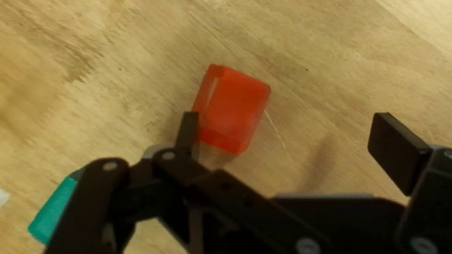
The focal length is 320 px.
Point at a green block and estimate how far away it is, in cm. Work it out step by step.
Pixel: (53, 211)
Endpoints: (36, 239), (70, 174)
Apparent span = √((70 − 36)² + (239 − 174)²) = 73 px
True span ≈ 3.4 cm
Depth = focal length × true span ÷ apparent span = 320 × 3.4 ÷ 73 = 14.9 cm
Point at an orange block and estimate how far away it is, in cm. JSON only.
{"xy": [234, 108], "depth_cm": 16.8}
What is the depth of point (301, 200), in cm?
9.4
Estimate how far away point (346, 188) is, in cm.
19.7
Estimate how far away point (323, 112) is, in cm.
19.6
